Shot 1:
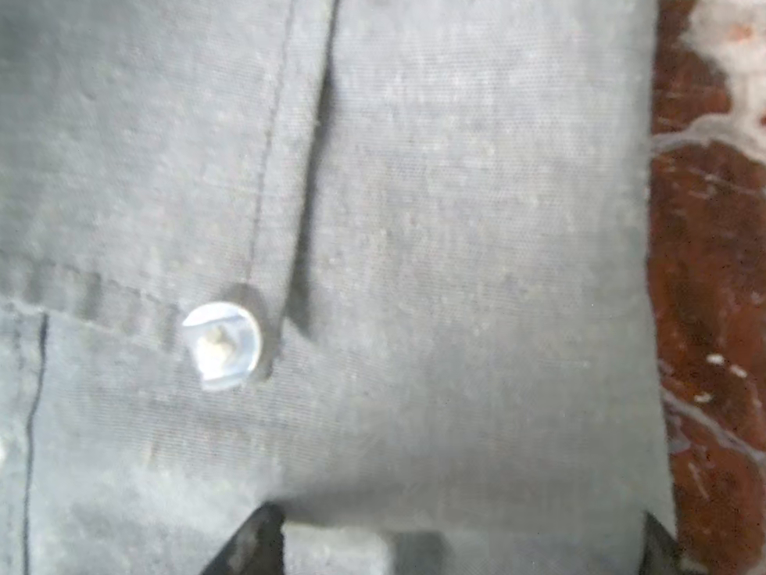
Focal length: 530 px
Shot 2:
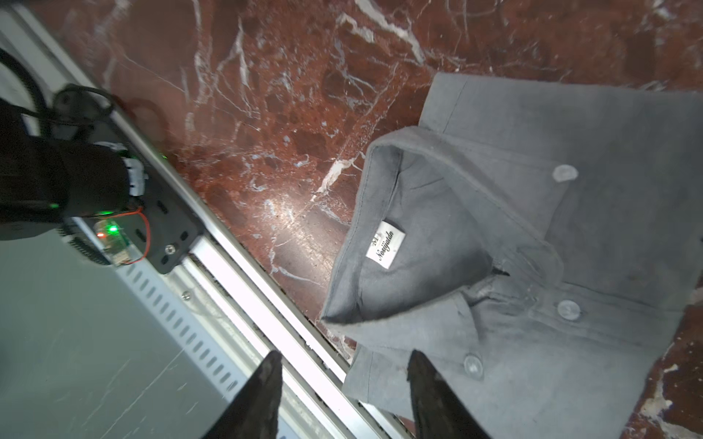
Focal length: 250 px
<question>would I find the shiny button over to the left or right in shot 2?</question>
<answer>Right.</answer>
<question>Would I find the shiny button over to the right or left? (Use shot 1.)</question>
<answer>Left.</answer>
